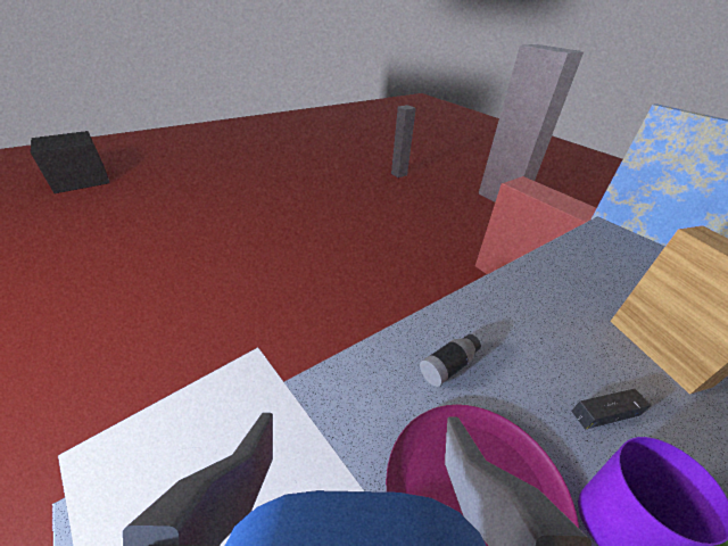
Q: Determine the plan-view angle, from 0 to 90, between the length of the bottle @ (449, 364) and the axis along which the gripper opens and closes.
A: roughly 38 deg
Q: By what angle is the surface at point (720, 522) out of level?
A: roughly 87 deg
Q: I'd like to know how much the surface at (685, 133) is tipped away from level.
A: roughly 90 deg
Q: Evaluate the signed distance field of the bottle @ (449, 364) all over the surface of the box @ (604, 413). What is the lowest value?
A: roughly 0.147 m
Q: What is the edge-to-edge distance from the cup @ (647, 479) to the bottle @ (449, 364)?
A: roughly 0.195 m
